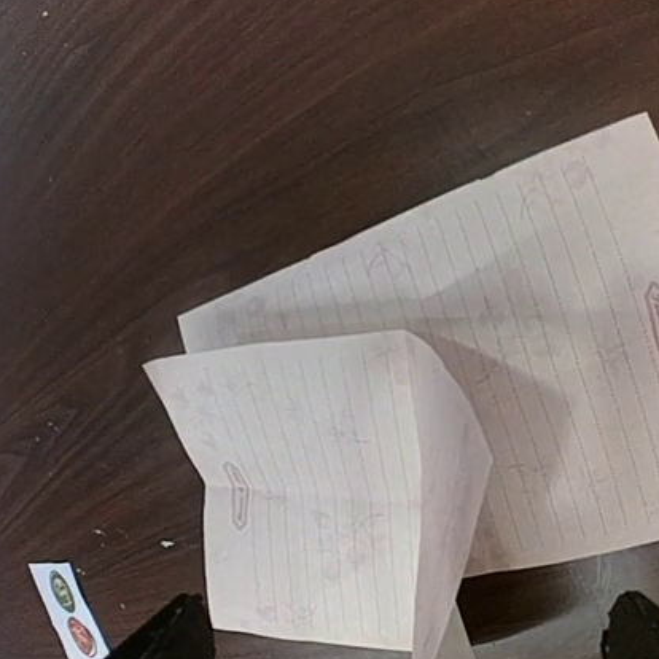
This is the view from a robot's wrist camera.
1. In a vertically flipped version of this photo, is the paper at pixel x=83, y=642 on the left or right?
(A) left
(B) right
(A) left
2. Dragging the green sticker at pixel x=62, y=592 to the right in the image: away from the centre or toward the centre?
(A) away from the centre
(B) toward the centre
(B) toward the centre
